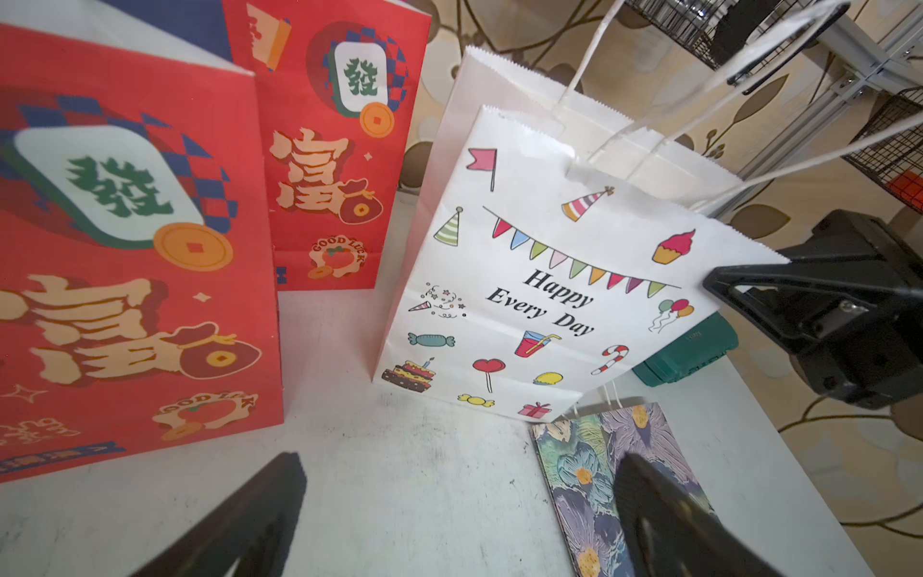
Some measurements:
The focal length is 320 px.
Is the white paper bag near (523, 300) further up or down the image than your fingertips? Up.
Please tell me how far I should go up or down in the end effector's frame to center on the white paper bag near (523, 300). Down: 28 millimetres.
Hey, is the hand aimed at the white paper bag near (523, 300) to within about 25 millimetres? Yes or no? No.
